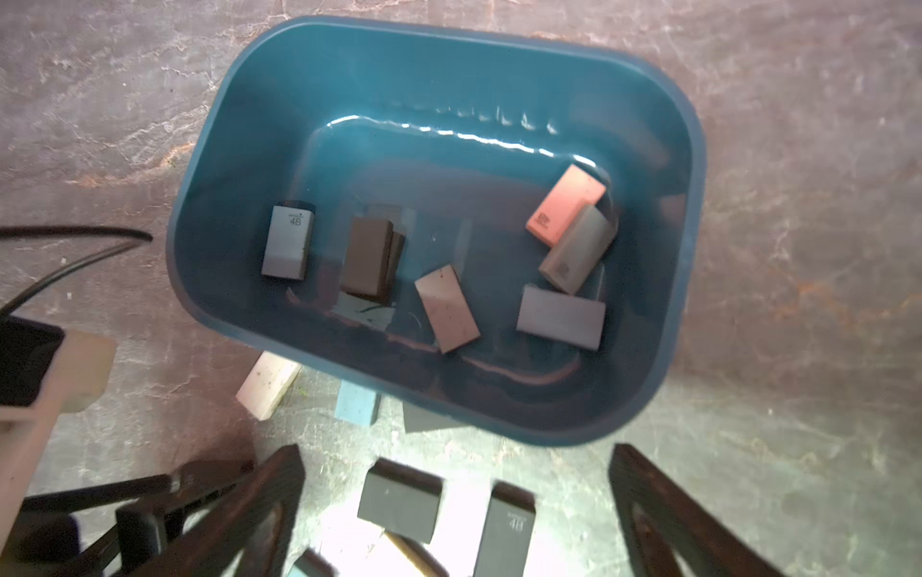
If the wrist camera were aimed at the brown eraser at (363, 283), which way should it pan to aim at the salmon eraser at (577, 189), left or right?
Right.
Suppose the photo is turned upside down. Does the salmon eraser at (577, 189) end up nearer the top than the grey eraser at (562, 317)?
No.
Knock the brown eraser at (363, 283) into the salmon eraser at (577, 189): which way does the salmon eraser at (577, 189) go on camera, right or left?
Right.
